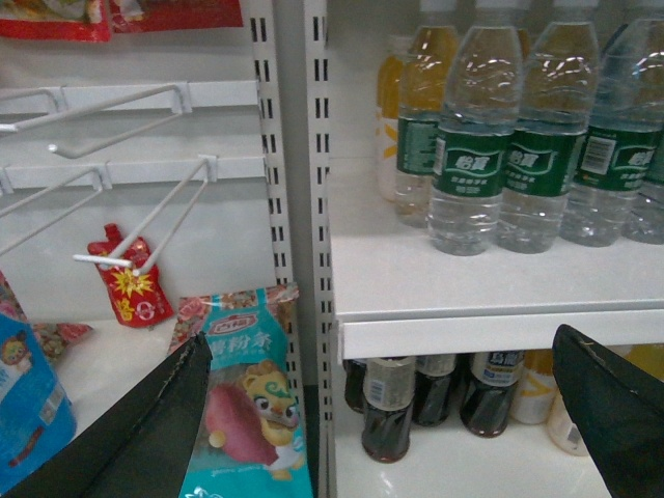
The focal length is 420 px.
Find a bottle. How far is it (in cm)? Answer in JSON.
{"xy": [561, 67], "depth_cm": 33.3}
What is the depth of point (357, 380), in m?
0.574
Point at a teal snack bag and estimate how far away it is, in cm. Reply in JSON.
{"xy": [250, 453], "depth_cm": 44.4}
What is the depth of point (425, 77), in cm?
38.8
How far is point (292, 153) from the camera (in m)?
0.632
